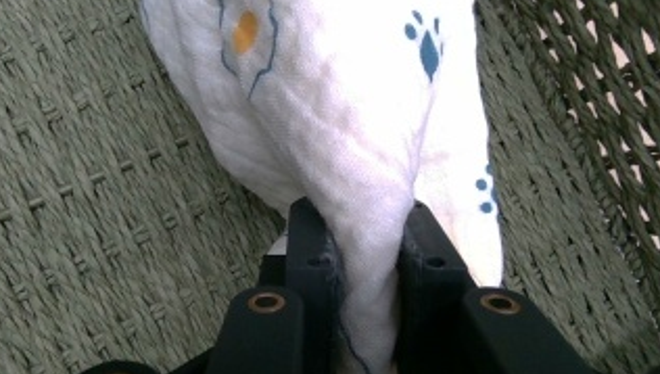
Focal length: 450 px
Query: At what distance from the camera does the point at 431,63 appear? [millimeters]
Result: roughly 93 millimetres
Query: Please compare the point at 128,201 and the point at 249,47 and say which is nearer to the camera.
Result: the point at 249,47
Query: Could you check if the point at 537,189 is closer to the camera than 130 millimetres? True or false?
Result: false
